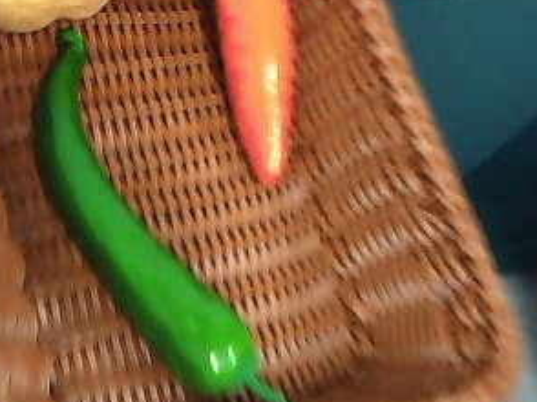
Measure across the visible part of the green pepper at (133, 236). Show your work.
True size ≈ 14.3 cm
Opposite edges: (45, 81), (225, 397)
Apparent size = √((225 − 45)² + (397 − 81)²) = 364 px
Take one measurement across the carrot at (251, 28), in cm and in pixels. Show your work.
True size ≈ 3.3 cm
Opposite edges: (218, 30), (295, 26)
Apparent size = √((295 − 218)² + (30 − 26)²) = 77 px
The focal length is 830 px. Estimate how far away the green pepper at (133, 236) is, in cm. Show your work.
Distance = focal length × true size / apparent size = 830 × 14.3 / 364 = 32.6 cm
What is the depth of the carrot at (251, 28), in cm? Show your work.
Distance = focal length × true size / apparent size = 830 × 3.3 / 77 = 35.6 cm
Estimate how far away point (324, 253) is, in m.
0.355
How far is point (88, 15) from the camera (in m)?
0.340
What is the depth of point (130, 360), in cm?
31.5
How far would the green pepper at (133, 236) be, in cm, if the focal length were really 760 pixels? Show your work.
Distance = focal length × true size / apparent size = 760 × 14.3 / 364 = 29.9 cm
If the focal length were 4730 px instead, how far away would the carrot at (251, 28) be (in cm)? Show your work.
Distance = focal length × true size / apparent size = 4730 × 3.3 / 77 = 202.7 cm
